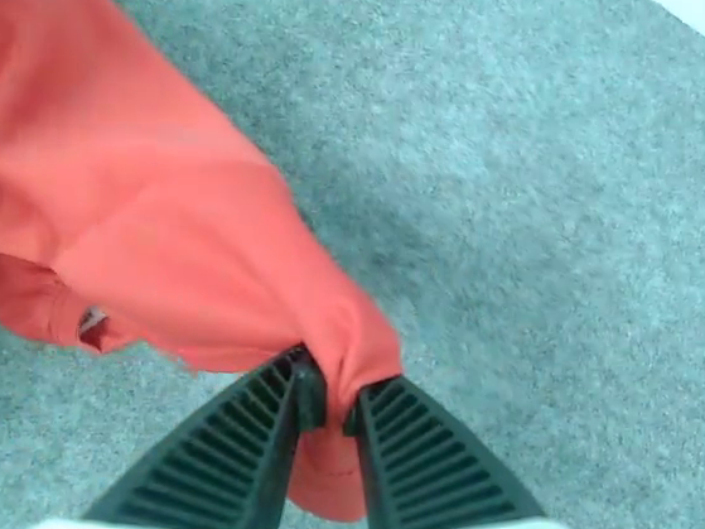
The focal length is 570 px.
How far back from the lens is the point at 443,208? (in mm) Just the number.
324
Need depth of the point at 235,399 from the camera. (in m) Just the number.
0.110
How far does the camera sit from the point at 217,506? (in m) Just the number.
0.084
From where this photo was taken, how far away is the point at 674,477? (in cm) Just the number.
32.9
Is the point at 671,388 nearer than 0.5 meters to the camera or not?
Yep
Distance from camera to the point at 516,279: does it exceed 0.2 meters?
Yep
